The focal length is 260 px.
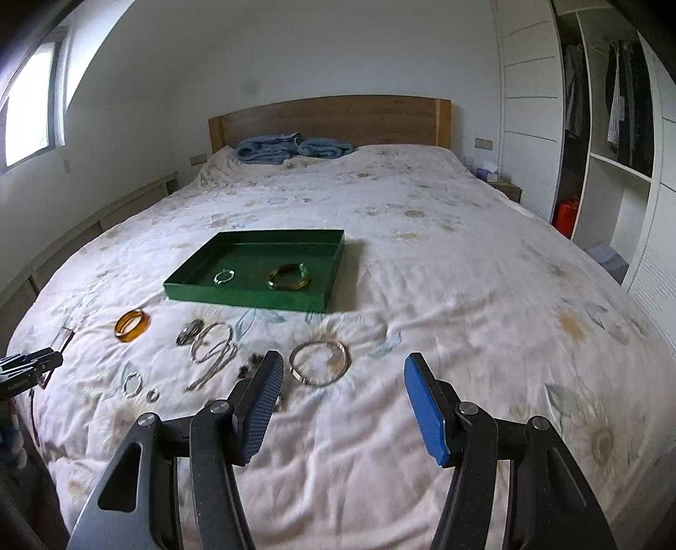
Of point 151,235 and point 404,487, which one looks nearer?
point 404,487

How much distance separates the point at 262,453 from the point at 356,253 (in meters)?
0.379

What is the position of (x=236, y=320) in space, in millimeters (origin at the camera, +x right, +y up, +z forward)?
(-155, -47, 353)

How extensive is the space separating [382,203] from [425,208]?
0.133 m

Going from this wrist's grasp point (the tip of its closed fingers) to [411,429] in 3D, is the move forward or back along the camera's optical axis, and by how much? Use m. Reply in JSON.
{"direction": "forward", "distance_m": 0.088}

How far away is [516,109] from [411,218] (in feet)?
5.681

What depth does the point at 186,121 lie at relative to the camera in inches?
61.70

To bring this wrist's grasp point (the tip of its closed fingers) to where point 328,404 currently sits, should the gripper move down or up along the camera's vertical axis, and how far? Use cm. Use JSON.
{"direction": "down", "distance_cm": 8.1}

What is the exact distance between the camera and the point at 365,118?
1.580m

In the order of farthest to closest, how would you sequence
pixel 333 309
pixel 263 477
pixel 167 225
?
pixel 167 225 → pixel 333 309 → pixel 263 477

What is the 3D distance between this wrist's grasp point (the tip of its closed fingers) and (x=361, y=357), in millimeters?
172

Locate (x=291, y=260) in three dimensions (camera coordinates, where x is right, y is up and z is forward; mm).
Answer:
(-99, 52, 488)

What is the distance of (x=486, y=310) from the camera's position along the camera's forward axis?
1.111ft

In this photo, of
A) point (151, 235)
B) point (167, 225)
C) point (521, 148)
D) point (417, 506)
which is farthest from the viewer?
point (521, 148)

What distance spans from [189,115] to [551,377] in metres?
2.563

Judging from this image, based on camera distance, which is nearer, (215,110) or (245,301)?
(245,301)

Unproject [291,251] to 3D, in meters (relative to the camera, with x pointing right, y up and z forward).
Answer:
(-0.107, 0.076, 0.521)

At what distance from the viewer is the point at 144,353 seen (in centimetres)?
29.7

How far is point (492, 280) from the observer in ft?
1.307

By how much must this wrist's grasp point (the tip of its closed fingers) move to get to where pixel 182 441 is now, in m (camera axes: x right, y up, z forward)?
(-0.052, -0.012, -0.069)

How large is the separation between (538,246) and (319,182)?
87.7 centimetres

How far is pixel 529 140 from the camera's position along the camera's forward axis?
125.4 cm

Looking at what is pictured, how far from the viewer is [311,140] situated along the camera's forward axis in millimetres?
1453

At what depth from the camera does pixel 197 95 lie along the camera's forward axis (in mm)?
1451

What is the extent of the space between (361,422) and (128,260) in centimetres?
76.2

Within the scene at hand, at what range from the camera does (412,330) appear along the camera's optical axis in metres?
0.321

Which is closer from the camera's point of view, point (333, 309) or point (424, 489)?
point (424, 489)
